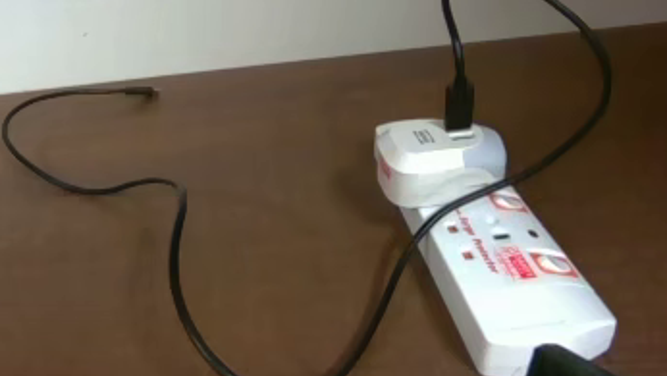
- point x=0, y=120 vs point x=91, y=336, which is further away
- Point x=0, y=120
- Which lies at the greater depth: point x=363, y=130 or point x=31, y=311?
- Point x=363, y=130
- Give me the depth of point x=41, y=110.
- About 0.543 m
